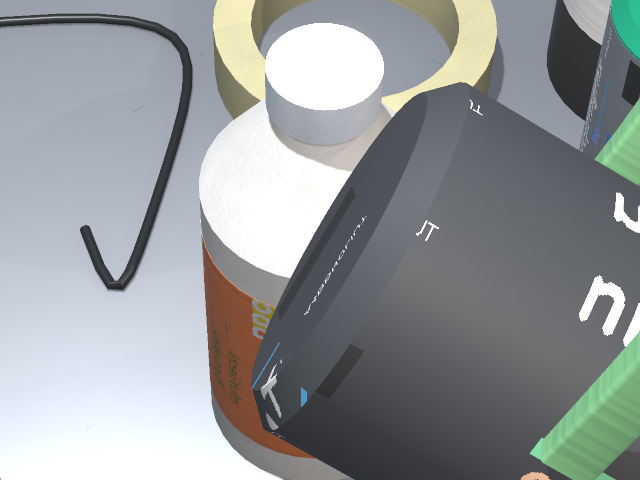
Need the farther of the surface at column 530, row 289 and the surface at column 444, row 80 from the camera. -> The surface at column 444, row 80.
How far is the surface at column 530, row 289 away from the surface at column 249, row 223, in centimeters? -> Approximately 14.5 centimetres.
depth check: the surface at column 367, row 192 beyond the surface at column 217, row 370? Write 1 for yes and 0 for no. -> 0
